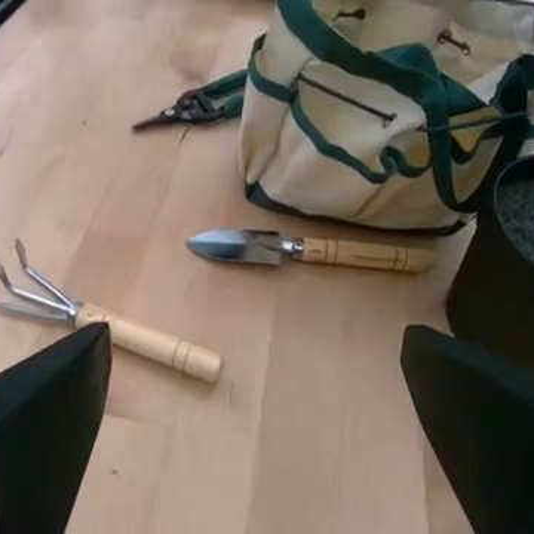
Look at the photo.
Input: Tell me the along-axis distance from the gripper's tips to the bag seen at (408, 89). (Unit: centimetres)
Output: In the pointing direction, the distance still to close between the jaws and the bag seen at (408, 89) is 18.1 centimetres.
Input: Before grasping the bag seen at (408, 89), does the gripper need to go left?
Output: No
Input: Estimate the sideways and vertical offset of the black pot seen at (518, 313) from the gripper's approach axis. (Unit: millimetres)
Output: To line the gripper up with the black pot seen at (518, 313) in its own frame, it should move 149 millimetres to the right and 58 millimetres down.
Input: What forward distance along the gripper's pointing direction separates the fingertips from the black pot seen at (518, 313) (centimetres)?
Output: The remaining forward travel before the fingers are even with the black pot seen at (518, 313) is 13.4 centimetres.
